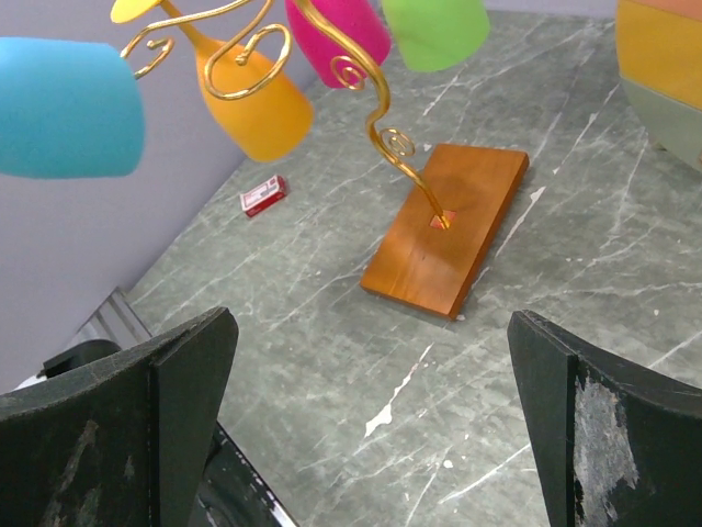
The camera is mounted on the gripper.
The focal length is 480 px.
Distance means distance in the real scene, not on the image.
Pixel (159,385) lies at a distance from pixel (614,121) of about 55.9 centimeters.
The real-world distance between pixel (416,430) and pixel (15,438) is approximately 41.7 centimeters.
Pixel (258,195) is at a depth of 73.6 centimeters.
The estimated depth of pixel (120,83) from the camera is 30.3 centimeters.
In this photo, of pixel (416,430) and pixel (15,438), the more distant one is pixel (416,430).
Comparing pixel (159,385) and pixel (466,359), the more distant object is pixel (466,359).
